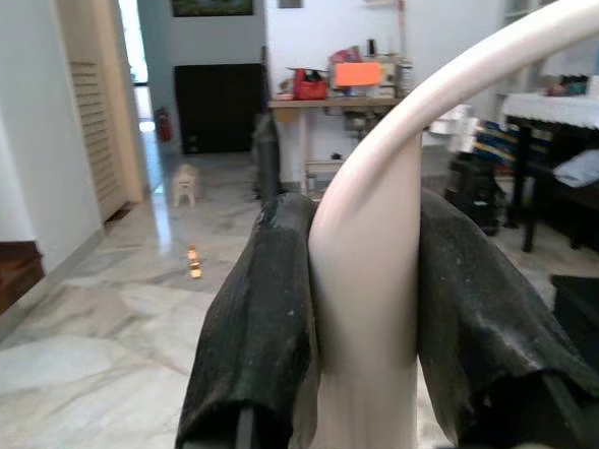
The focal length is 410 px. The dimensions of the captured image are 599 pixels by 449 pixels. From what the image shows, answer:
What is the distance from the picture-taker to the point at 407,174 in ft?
0.212

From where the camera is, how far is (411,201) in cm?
6.4

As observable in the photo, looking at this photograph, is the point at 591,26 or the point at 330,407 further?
the point at 330,407

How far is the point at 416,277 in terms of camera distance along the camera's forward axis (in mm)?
70

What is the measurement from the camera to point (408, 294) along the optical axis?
0.233 ft

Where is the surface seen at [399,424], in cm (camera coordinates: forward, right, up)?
(8.5, 2.0, -4.1)

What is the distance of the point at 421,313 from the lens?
7.2 cm

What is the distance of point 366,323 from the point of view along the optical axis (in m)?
0.074

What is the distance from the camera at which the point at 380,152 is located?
0.062 meters

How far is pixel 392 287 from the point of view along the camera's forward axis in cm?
7.0

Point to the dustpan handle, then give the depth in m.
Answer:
(375, 270), 0.069 m

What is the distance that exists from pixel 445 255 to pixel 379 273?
0.44 inches

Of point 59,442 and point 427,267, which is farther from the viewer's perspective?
point 59,442

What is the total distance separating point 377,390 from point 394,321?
0.60 inches

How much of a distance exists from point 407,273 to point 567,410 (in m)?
0.036

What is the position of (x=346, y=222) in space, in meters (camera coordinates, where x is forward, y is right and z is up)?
(0.066, 0.008, 0.000)

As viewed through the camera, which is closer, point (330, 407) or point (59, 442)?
point (330, 407)

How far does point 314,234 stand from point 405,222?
0.016m
